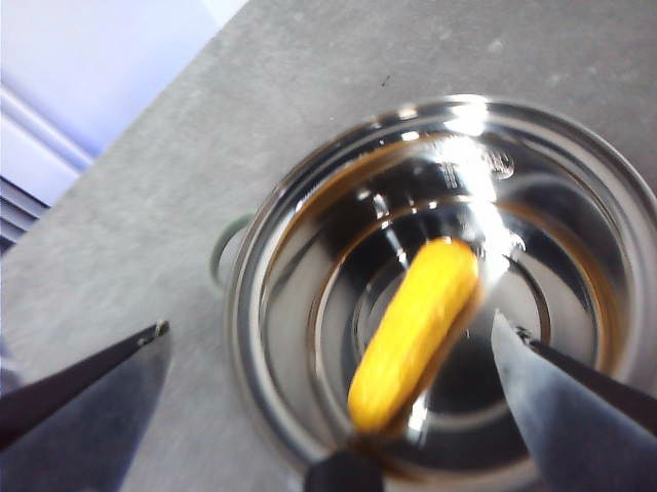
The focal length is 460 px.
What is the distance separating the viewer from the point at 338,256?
1.124ft

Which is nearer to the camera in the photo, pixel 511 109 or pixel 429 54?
pixel 511 109

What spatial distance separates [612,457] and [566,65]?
0.446m

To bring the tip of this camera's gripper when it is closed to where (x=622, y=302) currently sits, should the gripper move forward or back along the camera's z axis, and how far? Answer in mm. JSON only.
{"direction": "forward", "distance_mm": 89}

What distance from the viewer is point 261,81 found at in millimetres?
611

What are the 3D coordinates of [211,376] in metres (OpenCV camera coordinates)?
(-0.113, 0.120, 0.422)

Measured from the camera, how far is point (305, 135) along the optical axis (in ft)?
1.739

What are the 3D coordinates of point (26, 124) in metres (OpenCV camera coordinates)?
(-0.755, -0.293, 1.128)

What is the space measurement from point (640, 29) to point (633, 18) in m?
0.016

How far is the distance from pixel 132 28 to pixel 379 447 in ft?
4.008

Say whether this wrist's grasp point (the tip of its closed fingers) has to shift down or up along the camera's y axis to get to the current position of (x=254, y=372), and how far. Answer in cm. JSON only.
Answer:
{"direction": "down", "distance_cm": 4.7}

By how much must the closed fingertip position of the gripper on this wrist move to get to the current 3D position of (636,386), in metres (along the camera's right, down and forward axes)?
(0.122, 0.032, 0.055)

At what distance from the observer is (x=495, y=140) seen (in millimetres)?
284

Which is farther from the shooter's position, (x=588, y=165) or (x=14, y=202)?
(x=14, y=202)

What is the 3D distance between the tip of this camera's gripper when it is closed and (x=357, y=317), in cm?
21.9

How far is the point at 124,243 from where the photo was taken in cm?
55.3

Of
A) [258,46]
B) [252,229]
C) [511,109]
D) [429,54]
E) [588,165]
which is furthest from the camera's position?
[258,46]

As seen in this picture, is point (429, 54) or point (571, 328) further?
point (429, 54)

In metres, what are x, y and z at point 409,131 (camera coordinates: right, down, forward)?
(0.047, -0.073, 0.300)

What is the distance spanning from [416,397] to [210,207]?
33.5 centimetres

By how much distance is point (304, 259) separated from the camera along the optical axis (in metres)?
0.321

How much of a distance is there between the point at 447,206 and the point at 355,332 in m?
0.115

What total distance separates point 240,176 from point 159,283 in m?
0.149

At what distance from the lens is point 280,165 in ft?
1.708

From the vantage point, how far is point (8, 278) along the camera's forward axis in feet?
1.975

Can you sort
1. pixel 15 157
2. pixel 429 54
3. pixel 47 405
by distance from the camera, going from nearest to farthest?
pixel 47 405 → pixel 429 54 → pixel 15 157

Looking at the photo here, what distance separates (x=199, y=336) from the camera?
449mm
